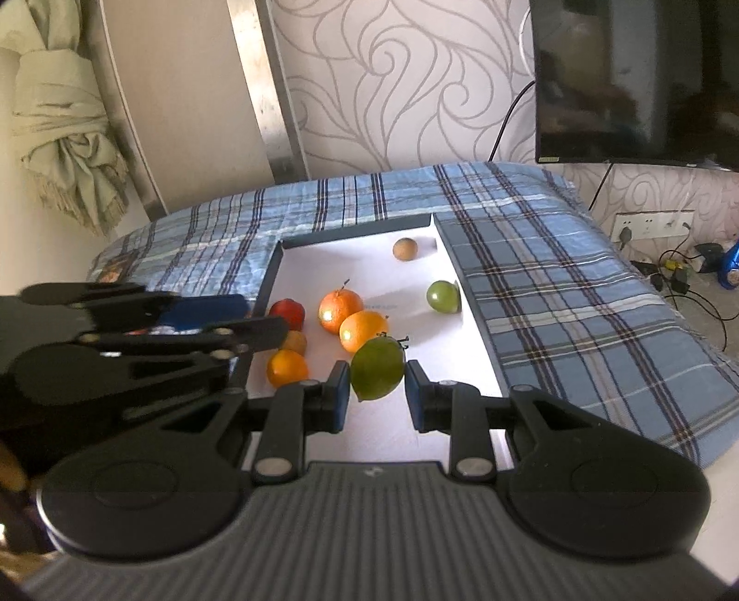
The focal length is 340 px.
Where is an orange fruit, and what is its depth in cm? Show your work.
Position in the image: (360, 326)
Edges: (340, 341), (382, 315)
Size in the image = √((382 − 340)² + (341 − 315)²) = 49 px
Actual size ≈ 3.8 cm
Distance from the camera = focal length × actual size / size in the image = 340 × 3.8 / 49 = 26.4 cm
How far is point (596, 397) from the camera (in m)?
0.197
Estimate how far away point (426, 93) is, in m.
0.576
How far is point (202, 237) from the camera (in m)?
0.497
